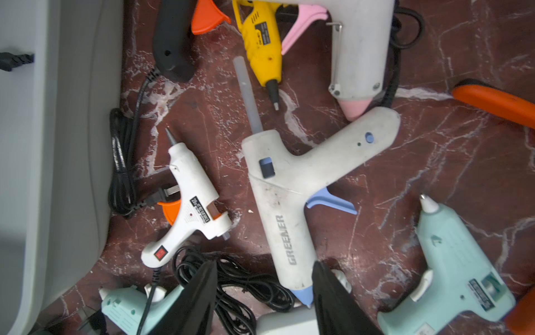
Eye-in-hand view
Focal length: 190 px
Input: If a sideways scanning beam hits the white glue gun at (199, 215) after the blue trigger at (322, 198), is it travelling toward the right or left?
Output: Left.
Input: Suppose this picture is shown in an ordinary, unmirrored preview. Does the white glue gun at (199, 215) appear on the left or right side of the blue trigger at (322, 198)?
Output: Left.
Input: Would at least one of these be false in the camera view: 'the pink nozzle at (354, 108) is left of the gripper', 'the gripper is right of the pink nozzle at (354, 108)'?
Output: Yes.
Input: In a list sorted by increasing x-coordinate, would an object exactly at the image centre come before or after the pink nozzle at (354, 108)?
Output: Before.
